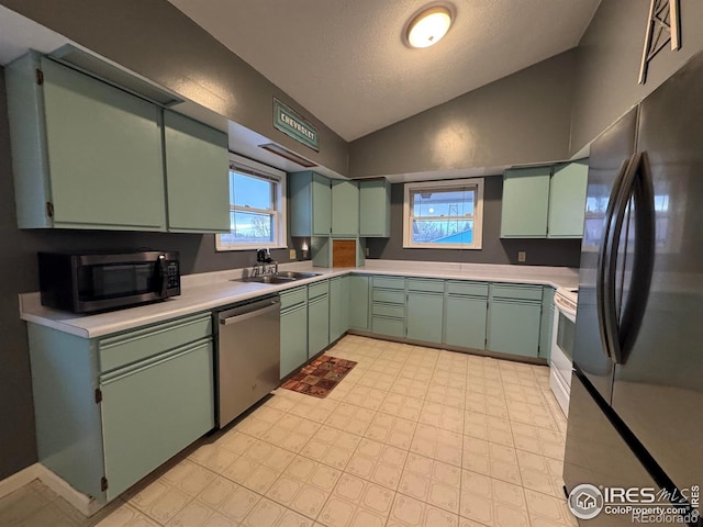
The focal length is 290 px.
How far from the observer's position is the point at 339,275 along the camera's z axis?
3.38 m

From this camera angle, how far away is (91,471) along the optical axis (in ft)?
4.35

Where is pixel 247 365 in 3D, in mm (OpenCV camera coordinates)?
(-740, 724, 2035)

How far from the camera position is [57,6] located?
1164 mm

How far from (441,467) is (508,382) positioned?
1327mm

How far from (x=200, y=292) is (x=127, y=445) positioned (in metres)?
0.95

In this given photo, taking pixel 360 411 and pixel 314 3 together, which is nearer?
pixel 314 3

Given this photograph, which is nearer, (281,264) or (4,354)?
(4,354)

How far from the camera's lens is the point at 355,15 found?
188 centimetres

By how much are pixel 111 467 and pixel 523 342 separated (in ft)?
10.9

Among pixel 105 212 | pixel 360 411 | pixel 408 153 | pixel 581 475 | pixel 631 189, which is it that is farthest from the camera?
pixel 408 153

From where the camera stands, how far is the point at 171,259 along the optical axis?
172cm

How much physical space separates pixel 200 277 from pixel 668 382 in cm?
267

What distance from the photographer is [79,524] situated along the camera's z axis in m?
1.31

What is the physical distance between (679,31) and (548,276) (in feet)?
7.99

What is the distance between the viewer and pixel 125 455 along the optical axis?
4.50ft

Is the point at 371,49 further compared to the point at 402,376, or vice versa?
the point at 402,376

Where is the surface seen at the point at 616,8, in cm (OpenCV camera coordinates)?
(176, -170, 190)

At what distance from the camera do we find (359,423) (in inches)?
80.0

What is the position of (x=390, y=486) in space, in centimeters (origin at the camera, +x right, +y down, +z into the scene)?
(21, 119, 152)

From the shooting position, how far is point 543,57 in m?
2.74

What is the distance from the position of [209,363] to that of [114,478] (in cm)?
62

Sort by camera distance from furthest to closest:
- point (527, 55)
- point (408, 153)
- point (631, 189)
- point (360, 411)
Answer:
point (408, 153), point (527, 55), point (360, 411), point (631, 189)
